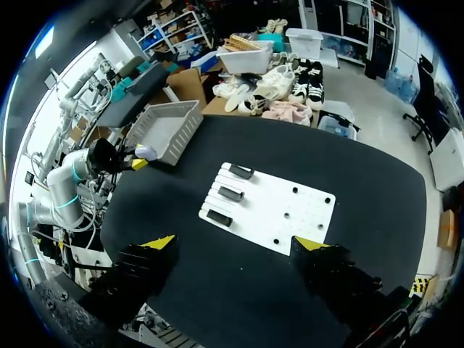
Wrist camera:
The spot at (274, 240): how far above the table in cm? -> 1.6 centimetres
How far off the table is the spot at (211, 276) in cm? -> 0.0 centimetres
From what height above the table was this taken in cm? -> 34.5 centimetres
